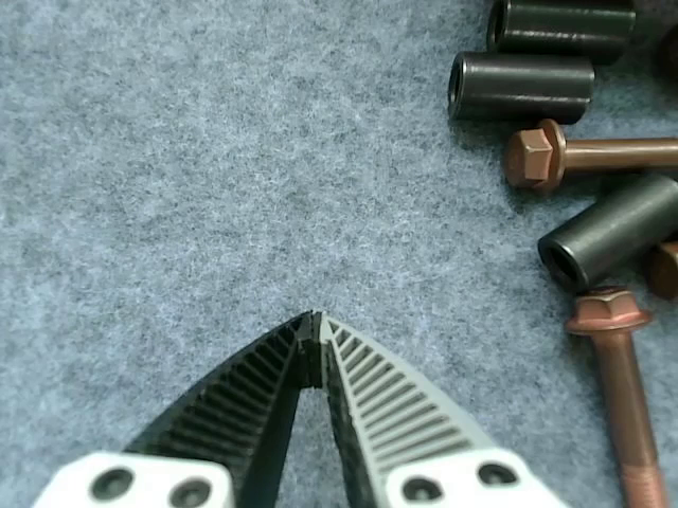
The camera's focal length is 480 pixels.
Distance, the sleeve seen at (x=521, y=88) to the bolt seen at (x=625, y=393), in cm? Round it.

Around 8 centimeters

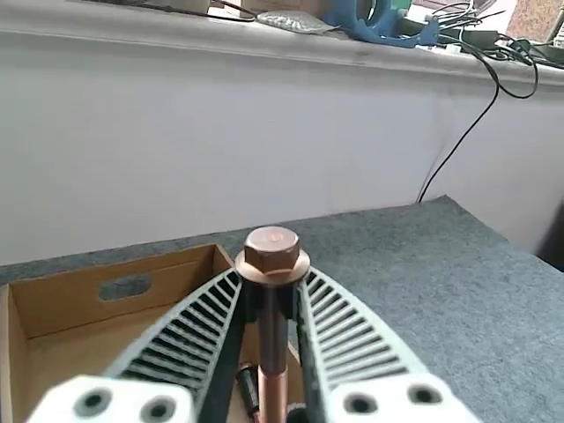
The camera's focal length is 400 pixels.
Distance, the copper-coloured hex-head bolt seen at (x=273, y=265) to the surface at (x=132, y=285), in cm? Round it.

Around 32 centimeters

